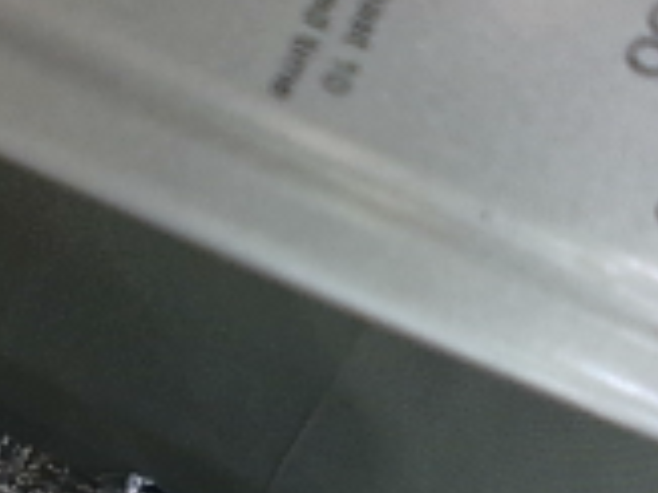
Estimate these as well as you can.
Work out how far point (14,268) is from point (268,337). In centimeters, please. About 10.5 cm apart.
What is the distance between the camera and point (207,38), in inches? The camera is 2.7 in from point (207,38).
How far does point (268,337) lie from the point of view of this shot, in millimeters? Roughly 478 mm from the viewpoint.
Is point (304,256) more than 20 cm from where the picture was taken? No
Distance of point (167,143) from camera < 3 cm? No
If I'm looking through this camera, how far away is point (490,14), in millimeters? That's 66 mm.
